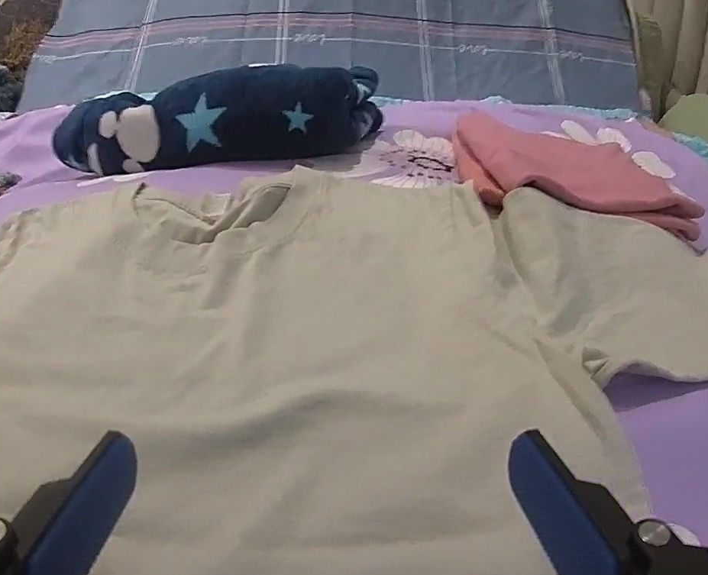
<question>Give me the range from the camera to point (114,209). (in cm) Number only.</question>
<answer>33.8</answer>
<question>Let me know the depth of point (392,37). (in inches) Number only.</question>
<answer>36.2</answer>
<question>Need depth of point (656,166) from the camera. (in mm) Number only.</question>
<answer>593</answer>
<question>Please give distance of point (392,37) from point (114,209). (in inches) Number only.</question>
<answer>31.7</answer>
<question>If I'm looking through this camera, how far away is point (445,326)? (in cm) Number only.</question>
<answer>25.1</answer>
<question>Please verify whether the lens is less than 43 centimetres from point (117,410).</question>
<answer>Yep.</answer>
